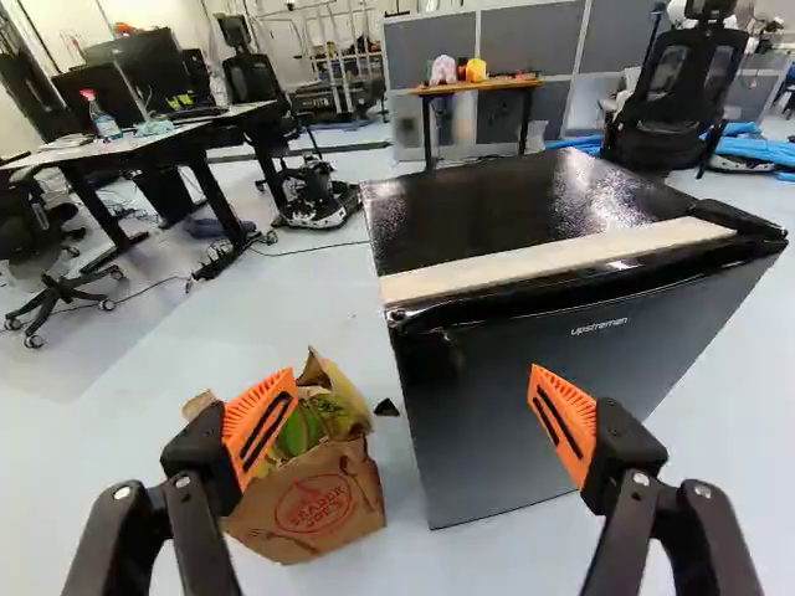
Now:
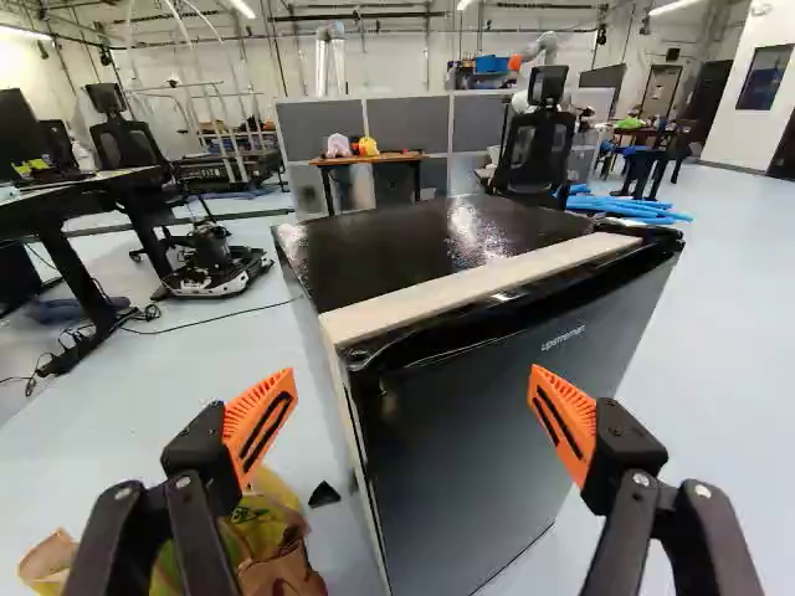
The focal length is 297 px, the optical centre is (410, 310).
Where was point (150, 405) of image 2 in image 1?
[268, 313]
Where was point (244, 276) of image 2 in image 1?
[342, 211]
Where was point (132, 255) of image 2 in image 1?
[257, 184]
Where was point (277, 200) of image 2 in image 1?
[378, 131]
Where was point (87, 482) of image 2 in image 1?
[226, 361]
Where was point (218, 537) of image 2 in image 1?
on the gripper
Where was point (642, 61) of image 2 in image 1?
out of view
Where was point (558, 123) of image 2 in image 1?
[721, 45]
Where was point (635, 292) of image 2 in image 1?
[709, 288]
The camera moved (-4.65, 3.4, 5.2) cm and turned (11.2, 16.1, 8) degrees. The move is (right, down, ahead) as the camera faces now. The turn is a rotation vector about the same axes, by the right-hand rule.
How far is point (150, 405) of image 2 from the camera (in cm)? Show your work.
In image 1: (268, 313)
Lens distortion: small
Corrected for the turn = (268, 313) rotated by (-11.2, -16.1, -8) degrees = (146, 411)
Disparity in y = 411 - 405 = 6 px, too small to triangulate
Depth by eye ≈ 117.4 cm
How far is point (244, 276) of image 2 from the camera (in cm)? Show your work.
In image 1: (342, 211)
Lens distortion: small
Corrected for the turn = (342, 211) rotated by (-11.2, -16.1, -8) degrees = (240, 282)
Disparity in y = 282 - 276 = 6 px, too small to triangulate
Depth by eye ≈ 198.4 cm
